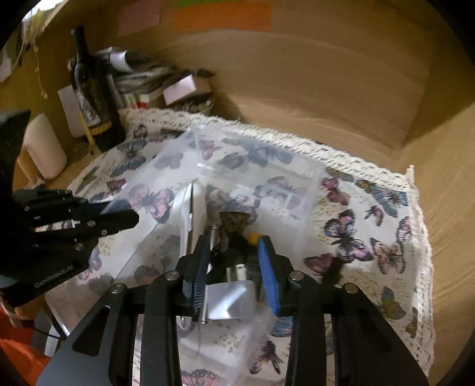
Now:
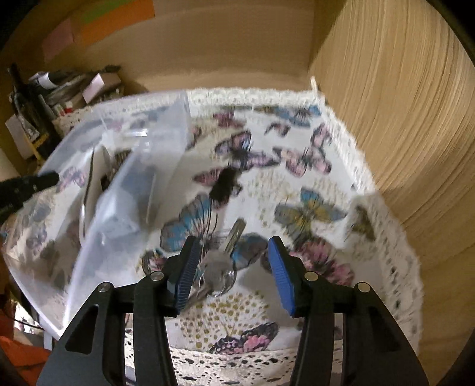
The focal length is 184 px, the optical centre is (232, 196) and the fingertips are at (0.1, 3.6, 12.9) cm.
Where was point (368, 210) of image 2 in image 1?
[418, 312]
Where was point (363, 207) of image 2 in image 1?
[416, 309]
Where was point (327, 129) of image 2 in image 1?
[410, 223]
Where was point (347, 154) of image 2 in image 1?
[419, 258]
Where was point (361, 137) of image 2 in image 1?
[438, 249]
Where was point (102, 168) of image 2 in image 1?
[204, 219]
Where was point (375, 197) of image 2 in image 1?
[427, 304]
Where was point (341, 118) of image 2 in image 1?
[425, 221]
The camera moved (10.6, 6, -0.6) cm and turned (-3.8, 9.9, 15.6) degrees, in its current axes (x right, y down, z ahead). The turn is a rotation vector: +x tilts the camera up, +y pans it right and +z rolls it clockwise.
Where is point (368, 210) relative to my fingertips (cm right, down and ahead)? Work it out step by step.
Match in image 1: (418, 312)
Lens distortion: too large to triangulate
Estimated depth ≈ 15.5 cm
Right of the camera ≈ 14.3 cm
Down from the camera ≈ 1.4 cm
From the fingertips = (right, down, depth) - fingertips = (14.3, 1.4, 15.5) - (0.1, 3.6, 12.9) = (14.2, -2.2, 2.6) cm
Between the fingers? no
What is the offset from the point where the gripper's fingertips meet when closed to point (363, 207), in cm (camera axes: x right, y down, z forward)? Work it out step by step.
Match in image 1: (416, 309)
Lens distortion: too large to triangulate
Estimated depth ≈ 16.0 cm
Right of the camera ≈ 14.1 cm
Down from the camera ≈ 1.1 cm
From the fingertips = (right, down, depth) - fingertips = (14.1, 1.1, 16.0) - (0.1, 3.6, 12.9) = (14.0, -2.5, 3.1) cm
Between the fingers? no
